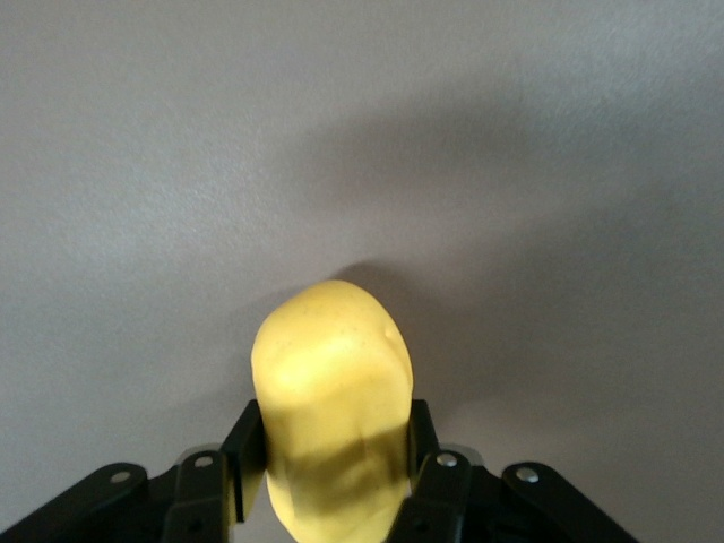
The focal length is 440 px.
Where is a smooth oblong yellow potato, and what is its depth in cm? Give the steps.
Position in the image: (330, 359)
Opposite edges: (264, 423), (409, 403)
Size in pixels = √((409 − 264)² + (423 − 403)²) = 146 px
Real size ≈ 4.6 cm
Depth = focal length × real size / size in pixels = 440 × 4.6 / 146 = 13.9 cm
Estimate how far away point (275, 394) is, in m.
0.132
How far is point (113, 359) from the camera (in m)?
0.174
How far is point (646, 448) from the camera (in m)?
0.171
